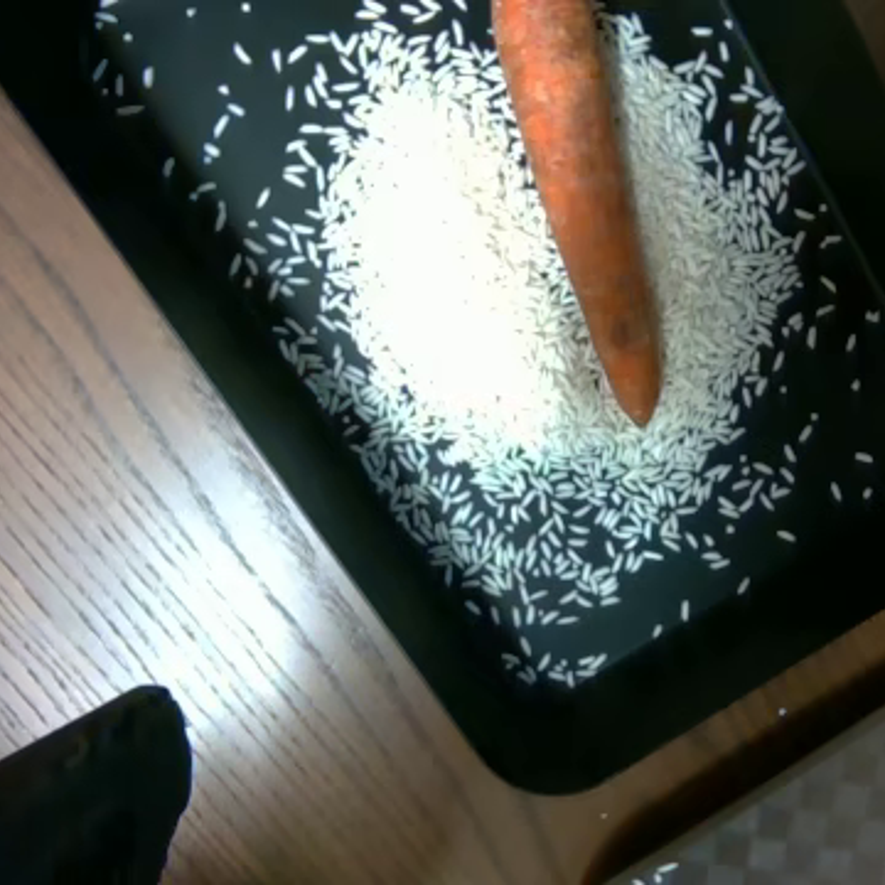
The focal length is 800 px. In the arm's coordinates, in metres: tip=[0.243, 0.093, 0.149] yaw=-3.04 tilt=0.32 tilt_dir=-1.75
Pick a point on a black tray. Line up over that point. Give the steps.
Black tray: pixel (559, 738)
Going straight down, the gripper lands at: (507, 479)
Offset right in the picture ≈ 0.016 m
Offset up in the picture ≈ -0.080 m
Picture right, in the arm's axes = (cos(yaw), sin(yaw)) = (cos(-3.04), sin(-3.04)) = (-0.995, -0.101)
Picture up, in the arm's axes = (-sin(yaw), cos(yaw)) = (0.101, -0.995)
Move = offset right * picture right + offset up * picture up = 0.016 * (-0.995, -0.101) + (-0.080) * (0.101, -0.995) = (-0.024, 0.078) m
Target = tip + move = (0.243, 0.093) + (-0.024, 0.078) = (0.219, 0.171) m
Length of the move = sqrt((-0.024)^2 + 0.078^2) = 0.082 m
Lined up before moving (within 0.02 m)? 0.082 >= 0.02, so no
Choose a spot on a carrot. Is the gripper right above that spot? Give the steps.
Carrot: pixel (618, 296)
Going straight down, the gripper lands at: (507, 479)
Offset right in the picture ≈ 0.031 m
Offset up in the picture ≈ 0.056 m
Picture right, in the arm's axes = (cos(yaw), sin(yaw)) = (cos(-3.04), sin(-3.04)) = (-0.995, -0.101)
Picture up, in the arm's axes = (-sin(yaw), cos(yaw)) = (0.101, -0.995)
Move = offset right * picture right + offset up * picture up = 0.031 * (-0.995, -0.101) + 0.056 * (0.101, -0.995) = (-0.025, -0.059) m
Target = tip + move = (0.243, 0.093) + (-0.025, -0.059) = (0.218, 0.034) m
Length of the move = sqrt((-0.025)^2 + (-0.059)^2) = 0.064 m
Lined up (within 0.02 m)? 0.064 >= 0.02, so no
